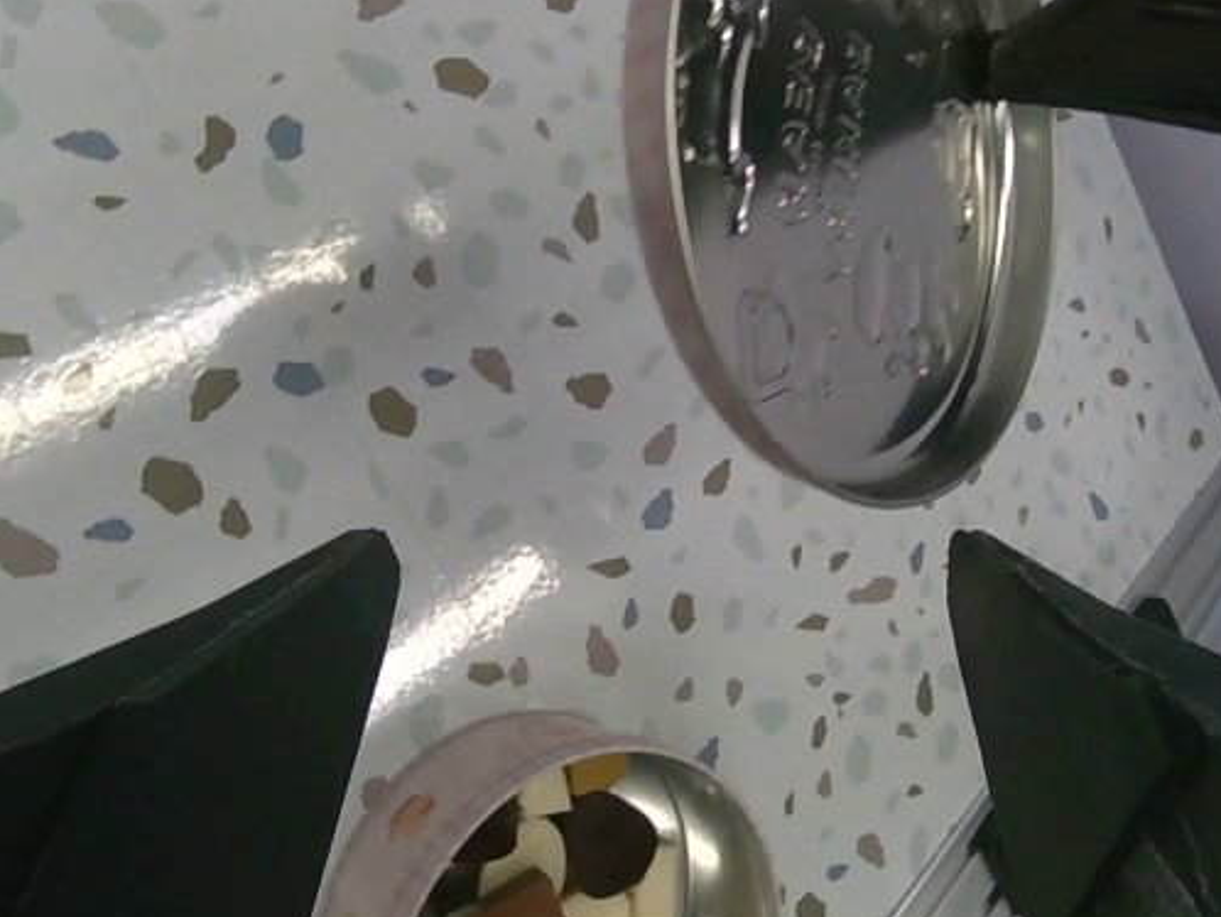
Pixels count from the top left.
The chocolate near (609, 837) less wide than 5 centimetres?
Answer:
Yes
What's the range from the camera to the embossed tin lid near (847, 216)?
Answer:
The depth is 18.6 centimetres.
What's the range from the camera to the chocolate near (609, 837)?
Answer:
I'd estimate 32.2 centimetres.
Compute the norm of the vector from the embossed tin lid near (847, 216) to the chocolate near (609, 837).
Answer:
Estimated: 23.8 centimetres.
